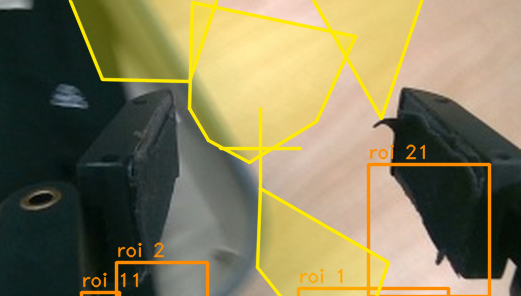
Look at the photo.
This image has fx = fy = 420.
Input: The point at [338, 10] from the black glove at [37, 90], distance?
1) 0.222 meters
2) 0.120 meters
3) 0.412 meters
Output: 1)
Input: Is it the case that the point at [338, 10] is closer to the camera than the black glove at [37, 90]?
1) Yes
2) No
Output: 2)
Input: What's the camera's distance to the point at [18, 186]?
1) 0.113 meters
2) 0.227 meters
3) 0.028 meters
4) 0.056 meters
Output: 2)
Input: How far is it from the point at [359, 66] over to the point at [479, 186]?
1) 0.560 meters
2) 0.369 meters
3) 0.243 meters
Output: 3)
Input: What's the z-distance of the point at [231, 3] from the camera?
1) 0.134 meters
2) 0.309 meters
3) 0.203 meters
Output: 2)
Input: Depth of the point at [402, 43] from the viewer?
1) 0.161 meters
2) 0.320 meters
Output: 2)
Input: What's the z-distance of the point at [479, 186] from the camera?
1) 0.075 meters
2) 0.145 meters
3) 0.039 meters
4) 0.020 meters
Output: 1)
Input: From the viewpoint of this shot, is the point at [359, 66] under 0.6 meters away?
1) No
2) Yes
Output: 2)
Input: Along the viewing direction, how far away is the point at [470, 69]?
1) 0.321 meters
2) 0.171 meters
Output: 1)
